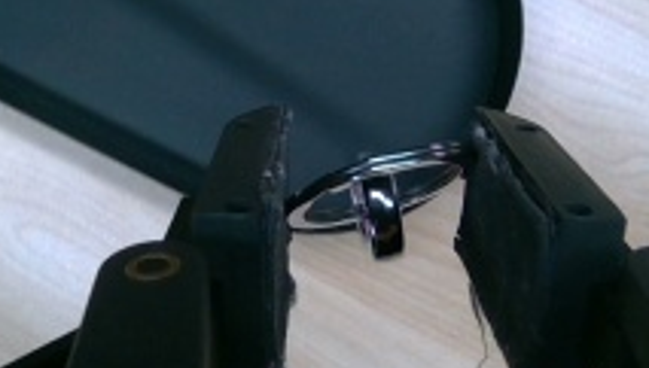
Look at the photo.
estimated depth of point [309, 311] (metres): 0.27
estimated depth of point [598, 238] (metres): 0.08
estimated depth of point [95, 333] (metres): 0.06
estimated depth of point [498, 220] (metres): 0.09
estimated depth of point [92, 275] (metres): 0.27
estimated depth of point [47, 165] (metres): 0.27
